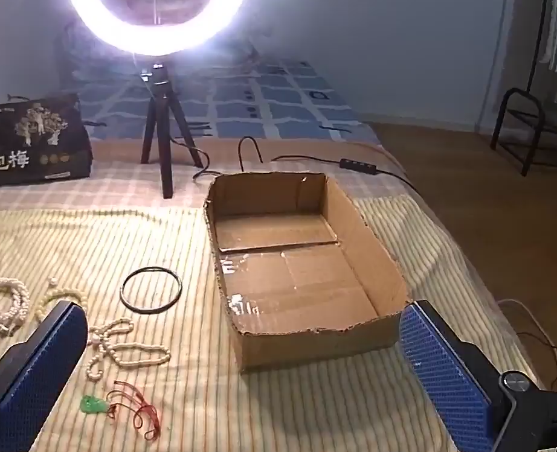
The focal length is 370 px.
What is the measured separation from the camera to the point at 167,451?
0.823 ft

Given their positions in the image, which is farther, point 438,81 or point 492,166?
point 438,81

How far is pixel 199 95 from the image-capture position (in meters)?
1.05

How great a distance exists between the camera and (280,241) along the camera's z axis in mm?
476

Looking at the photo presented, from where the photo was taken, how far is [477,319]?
39.1cm

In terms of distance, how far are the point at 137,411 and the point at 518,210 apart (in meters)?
1.54

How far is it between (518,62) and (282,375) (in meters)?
2.35

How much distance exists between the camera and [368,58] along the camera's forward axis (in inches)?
68.99

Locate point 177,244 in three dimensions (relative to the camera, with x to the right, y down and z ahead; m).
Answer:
(-0.127, 0.025, 0.460)

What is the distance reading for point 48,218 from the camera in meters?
0.47

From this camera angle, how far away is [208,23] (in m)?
0.47

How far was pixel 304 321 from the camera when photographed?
1.223 ft

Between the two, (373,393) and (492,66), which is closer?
(373,393)

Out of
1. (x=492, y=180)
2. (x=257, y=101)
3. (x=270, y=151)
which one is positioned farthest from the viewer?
(x=492, y=180)

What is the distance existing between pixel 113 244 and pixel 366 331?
32.4 cm

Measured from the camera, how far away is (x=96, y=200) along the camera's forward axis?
52.4 centimetres

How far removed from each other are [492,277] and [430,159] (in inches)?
31.43

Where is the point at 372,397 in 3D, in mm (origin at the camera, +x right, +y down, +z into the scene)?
(88, 157, 308)

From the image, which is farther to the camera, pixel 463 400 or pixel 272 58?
pixel 272 58

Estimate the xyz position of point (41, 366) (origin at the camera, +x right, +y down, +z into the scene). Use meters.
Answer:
(-0.056, 0.036, 0.073)

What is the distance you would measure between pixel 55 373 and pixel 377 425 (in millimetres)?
286

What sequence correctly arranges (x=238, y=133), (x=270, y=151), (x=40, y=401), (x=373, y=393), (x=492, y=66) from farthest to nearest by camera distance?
(x=492, y=66), (x=238, y=133), (x=270, y=151), (x=373, y=393), (x=40, y=401)

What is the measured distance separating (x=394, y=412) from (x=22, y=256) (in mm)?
467
